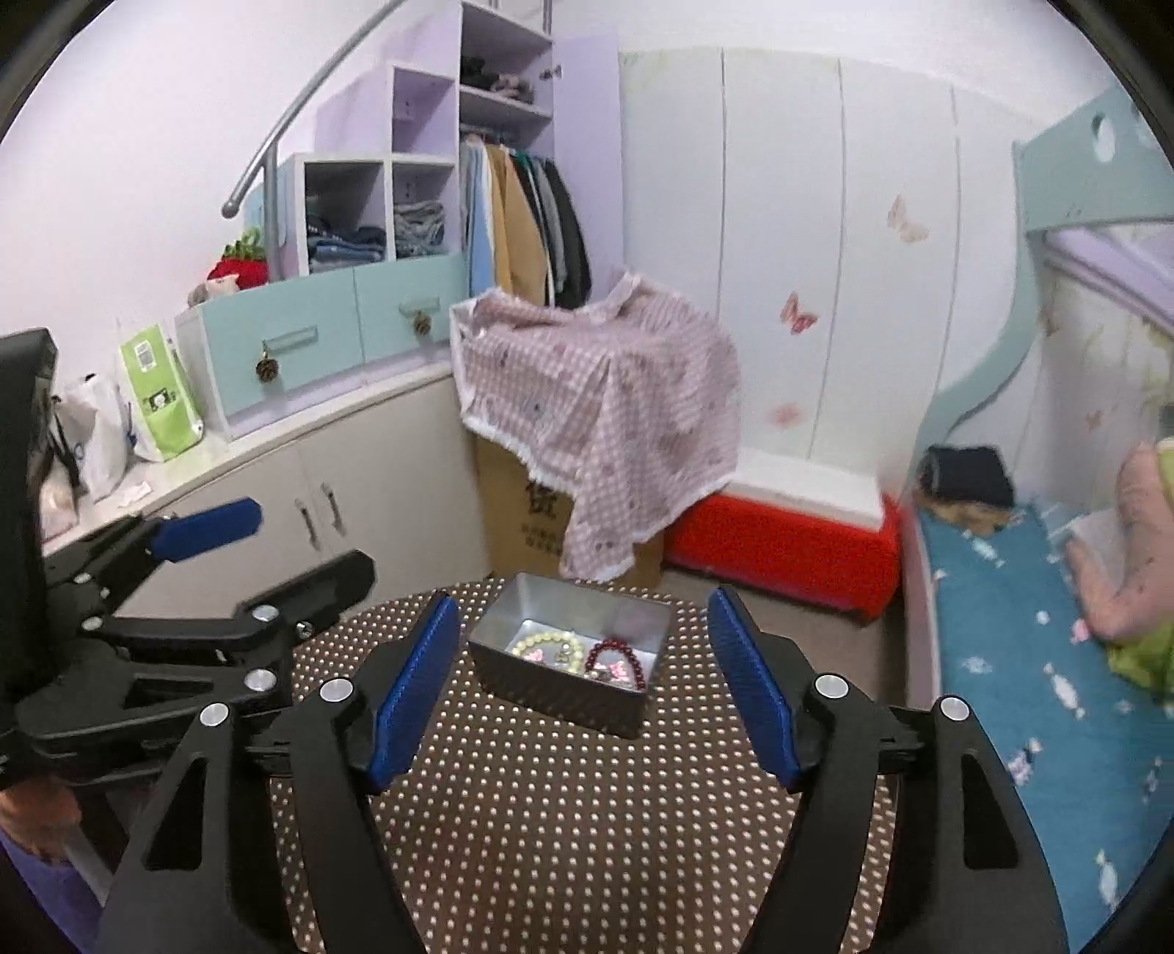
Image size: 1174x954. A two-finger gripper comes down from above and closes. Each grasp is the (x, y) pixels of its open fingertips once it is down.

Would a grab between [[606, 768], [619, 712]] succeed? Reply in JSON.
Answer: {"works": false, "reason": "finger_hits_object"}

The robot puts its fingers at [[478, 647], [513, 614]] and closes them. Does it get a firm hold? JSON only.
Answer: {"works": false, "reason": "too_narrow"}

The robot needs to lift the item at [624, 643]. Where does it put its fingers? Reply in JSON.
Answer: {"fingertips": [[565, 665], [662, 693]]}

